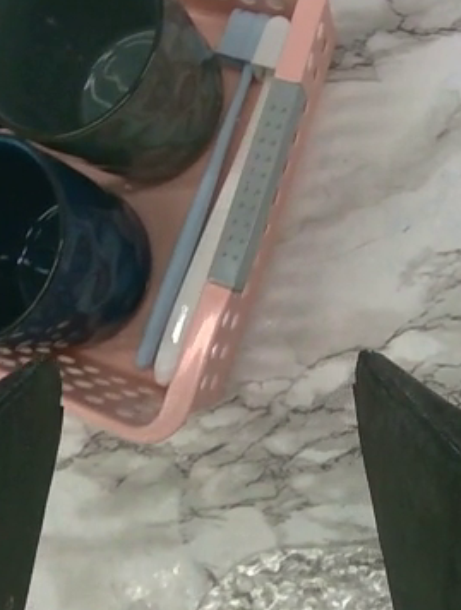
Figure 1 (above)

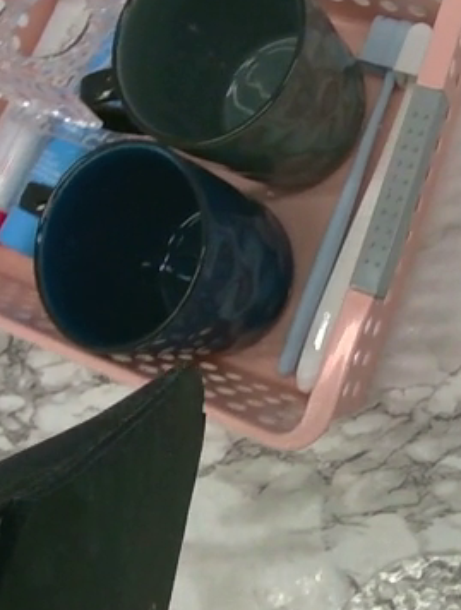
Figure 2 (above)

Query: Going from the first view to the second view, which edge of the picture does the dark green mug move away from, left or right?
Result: left
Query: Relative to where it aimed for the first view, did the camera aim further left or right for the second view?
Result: left
